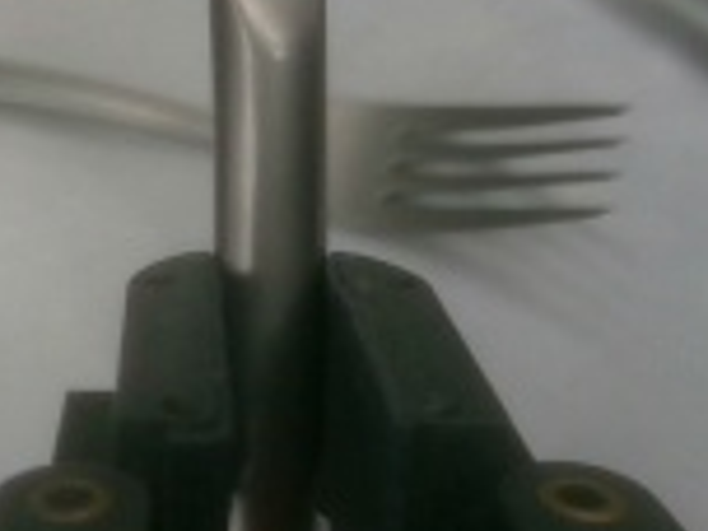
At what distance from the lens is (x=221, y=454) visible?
6.7 cm

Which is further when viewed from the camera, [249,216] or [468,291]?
[468,291]

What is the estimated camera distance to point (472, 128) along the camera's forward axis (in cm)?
18.5

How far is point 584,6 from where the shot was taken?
0.191 meters

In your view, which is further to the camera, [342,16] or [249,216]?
[342,16]

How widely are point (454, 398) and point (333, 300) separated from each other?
0.066 ft

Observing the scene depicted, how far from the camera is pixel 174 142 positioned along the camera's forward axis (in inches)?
7.32

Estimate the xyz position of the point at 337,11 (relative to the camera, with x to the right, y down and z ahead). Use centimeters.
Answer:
(-0.4, -4.7, 19.1)

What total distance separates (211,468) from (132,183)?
12.5 cm

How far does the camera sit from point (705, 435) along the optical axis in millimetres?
173

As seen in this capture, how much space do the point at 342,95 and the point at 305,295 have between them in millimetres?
105

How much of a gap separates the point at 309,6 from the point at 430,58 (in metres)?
0.104

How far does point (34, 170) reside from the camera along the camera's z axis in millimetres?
185

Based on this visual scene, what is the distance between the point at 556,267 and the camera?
0.589 ft

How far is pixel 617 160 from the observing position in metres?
0.184

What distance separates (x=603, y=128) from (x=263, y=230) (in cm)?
11.2

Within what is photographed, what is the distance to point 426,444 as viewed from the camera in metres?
0.068

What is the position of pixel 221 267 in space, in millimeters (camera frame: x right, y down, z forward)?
(-12, 0, 90)

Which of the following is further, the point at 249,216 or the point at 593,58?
the point at 593,58

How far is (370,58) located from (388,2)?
12 mm

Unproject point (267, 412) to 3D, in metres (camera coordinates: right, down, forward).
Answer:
(-0.008, 0.013, 0.088)
